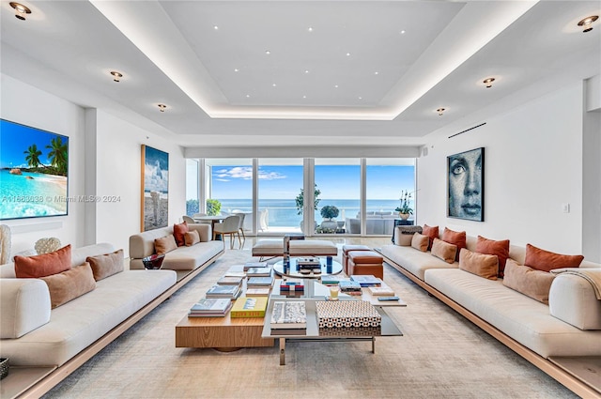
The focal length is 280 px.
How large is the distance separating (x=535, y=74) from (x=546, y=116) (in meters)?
1.29

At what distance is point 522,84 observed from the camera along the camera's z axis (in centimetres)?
362

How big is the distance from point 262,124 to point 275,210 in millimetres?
4405

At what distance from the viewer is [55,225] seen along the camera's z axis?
14.2 ft

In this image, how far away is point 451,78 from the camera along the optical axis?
342 cm

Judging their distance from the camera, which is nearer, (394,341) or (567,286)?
(567,286)

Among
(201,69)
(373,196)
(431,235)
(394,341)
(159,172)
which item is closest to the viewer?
(394,341)

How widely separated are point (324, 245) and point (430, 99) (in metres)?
3.05

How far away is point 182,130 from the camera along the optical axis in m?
6.31

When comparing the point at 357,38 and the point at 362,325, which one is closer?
the point at 362,325

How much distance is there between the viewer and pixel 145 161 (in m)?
6.46

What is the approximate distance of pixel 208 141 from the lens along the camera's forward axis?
7961mm

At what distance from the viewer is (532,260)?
2.71 meters

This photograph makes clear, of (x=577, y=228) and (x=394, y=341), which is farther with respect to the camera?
(x=577, y=228)

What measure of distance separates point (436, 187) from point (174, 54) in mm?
7010

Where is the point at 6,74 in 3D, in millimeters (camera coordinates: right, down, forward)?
(-3747, -1590, 3547)

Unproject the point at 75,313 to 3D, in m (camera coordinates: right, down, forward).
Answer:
(-1.69, 0.86, 2.10)

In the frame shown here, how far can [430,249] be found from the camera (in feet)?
15.2

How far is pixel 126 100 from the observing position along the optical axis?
14.0ft

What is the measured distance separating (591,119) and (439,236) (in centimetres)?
242

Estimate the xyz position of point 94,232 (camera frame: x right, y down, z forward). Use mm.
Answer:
(-3606, 575, 4875)

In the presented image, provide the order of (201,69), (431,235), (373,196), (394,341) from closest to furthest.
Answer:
(394,341)
(201,69)
(431,235)
(373,196)

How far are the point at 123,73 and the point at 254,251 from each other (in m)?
3.39
